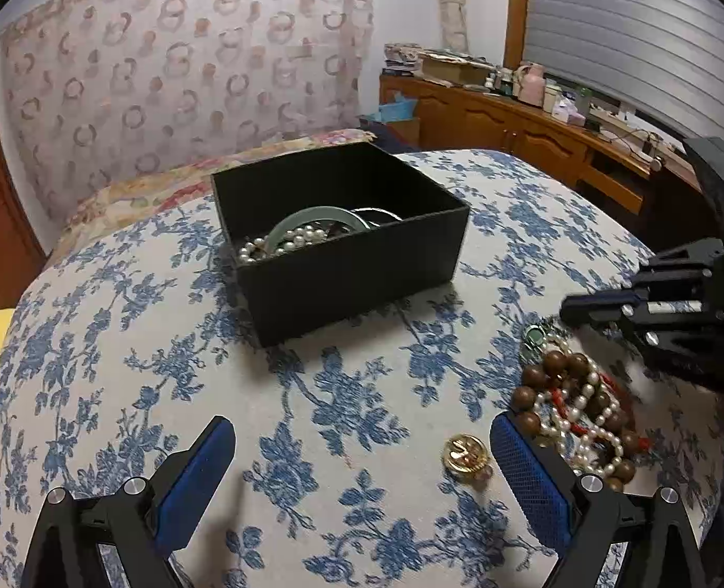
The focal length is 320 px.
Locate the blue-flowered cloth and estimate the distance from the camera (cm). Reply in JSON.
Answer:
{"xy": [311, 390], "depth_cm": 14.9}

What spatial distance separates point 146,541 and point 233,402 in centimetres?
10.3

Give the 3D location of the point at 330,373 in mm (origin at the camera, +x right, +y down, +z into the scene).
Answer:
(-16, 39, 156)

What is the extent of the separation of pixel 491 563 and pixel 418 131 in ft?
6.654

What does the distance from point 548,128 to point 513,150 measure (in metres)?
0.229

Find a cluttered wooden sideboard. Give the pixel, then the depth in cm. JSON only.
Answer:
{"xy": [521, 123], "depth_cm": 118.9}

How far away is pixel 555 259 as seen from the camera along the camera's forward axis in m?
0.236

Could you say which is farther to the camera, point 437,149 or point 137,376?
point 437,149

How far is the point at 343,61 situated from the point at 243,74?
2.098 ft

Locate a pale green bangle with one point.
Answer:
[310, 217]

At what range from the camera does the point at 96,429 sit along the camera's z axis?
12.1cm

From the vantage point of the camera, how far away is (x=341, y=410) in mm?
142

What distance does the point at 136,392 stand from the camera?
141 mm

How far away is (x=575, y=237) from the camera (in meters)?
0.267

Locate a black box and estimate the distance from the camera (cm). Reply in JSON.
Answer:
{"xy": [353, 280], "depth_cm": 16.3}

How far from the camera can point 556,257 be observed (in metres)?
0.238

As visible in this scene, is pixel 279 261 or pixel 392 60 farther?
pixel 392 60

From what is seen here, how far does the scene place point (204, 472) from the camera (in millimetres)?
79

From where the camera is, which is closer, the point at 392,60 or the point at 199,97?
the point at 199,97

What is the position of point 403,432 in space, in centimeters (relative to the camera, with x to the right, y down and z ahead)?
(1.9, 6.2, 13.4)

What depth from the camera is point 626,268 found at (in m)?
0.238
